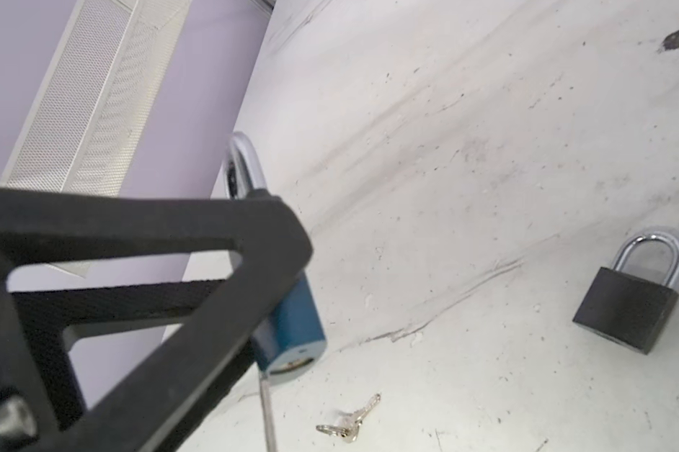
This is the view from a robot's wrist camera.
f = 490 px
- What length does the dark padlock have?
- 5.3 centimetres
